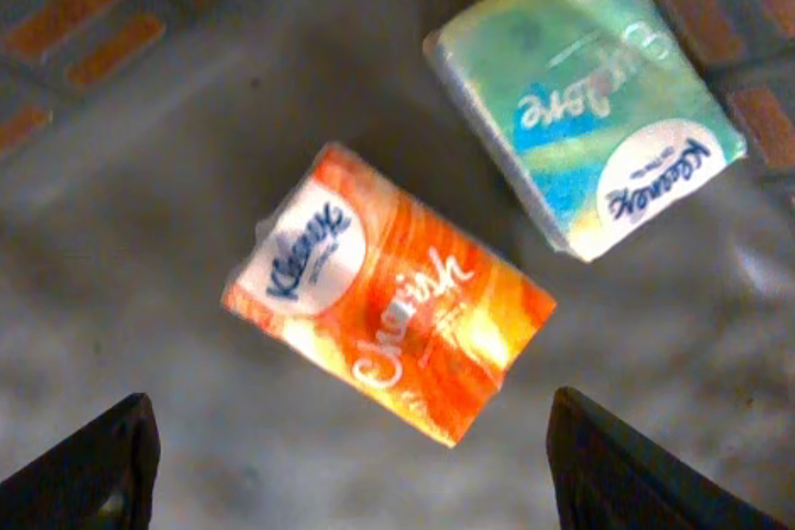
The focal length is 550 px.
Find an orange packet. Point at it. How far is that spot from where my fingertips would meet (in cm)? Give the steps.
Where the fingertips would meet: pixel (349, 421), depth ≈ 9.5 cm
Orange packet: pixel (367, 285), depth ≈ 13.7 cm
Forward = object depth − fingertip depth = 13.7 − 9.5 = 4.2 cm
Right of the fingertips ≈ 0.4 cm
Down from the fingertips ≈ -1.9 cm
Distance = √(forward² + right² + down²) = √(4.2² + 0.4² + (-1.9)²) = 4.6 cm
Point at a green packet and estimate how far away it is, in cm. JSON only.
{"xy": [597, 117], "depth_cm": 14.0}
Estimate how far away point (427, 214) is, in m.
0.137
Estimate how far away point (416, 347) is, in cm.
14.0
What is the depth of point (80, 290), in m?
0.164
